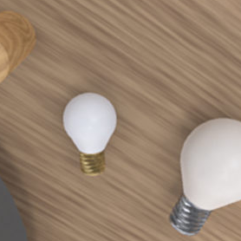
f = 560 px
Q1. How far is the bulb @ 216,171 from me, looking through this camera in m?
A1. 0.23

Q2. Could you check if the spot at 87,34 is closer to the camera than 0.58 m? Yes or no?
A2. Yes

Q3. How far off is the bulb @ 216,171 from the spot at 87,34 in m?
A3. 0.08

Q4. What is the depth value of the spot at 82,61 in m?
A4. 0.26

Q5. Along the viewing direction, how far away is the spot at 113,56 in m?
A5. 0.26

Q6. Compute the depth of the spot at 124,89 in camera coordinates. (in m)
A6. 0.27

